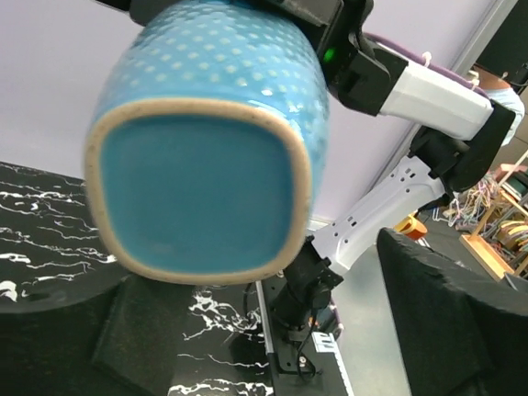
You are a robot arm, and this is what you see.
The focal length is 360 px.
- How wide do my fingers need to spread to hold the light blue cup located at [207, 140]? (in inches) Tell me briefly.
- The true width of the light blue cup located at [207, 140] is 1.9 in.
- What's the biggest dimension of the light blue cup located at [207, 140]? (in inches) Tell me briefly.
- At its longest, the light blue cup located at [207, 140] measures roughly 3.3 in.
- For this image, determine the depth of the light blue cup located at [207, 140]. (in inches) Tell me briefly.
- In camera coordinates, the light blue cup located at [207, 140] has a depth of 2.9 in.
